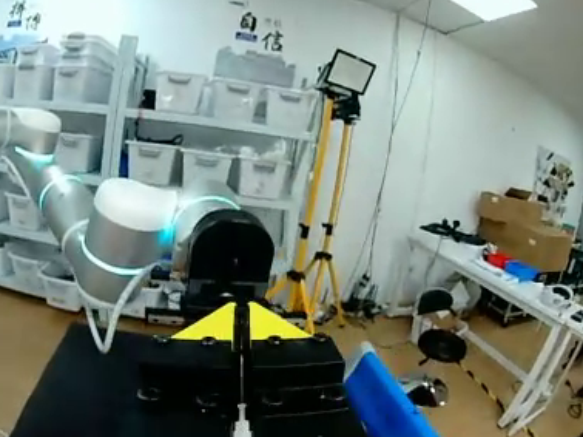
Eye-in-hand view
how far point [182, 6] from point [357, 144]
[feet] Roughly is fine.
6 ft.

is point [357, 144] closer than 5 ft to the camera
Nope.

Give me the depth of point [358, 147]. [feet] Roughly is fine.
8 ft.

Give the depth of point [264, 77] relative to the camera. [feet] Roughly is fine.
7 ft.

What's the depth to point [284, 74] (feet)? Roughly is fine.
7 ft.

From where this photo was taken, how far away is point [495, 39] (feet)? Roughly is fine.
8 ft.

